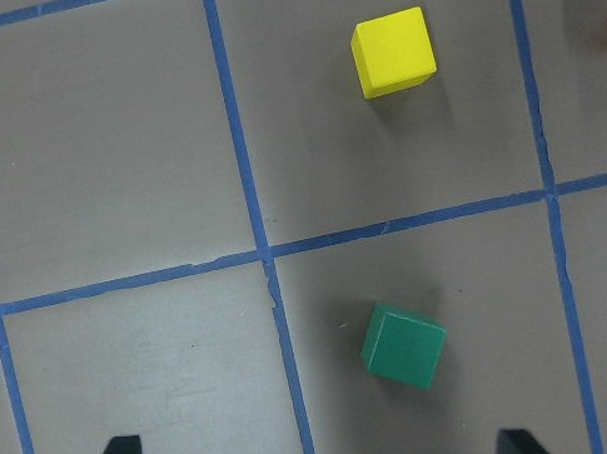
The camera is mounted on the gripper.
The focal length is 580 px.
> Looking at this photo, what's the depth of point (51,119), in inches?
about 18.9 in
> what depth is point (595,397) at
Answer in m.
about 0.502 m
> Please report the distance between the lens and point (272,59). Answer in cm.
about 48.4 cm
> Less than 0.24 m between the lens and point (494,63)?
no
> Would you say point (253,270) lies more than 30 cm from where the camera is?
yes
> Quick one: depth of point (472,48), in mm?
about 488 mm
